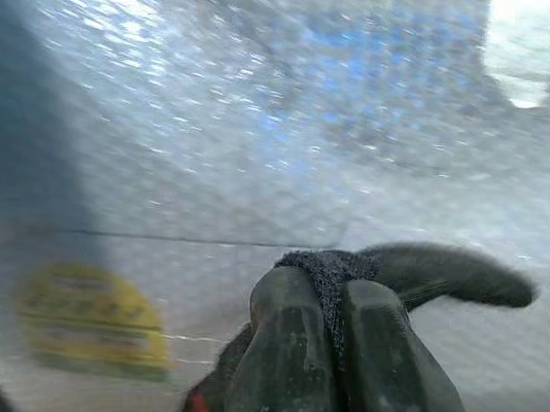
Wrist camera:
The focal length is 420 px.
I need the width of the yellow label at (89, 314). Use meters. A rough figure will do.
~0.08 m

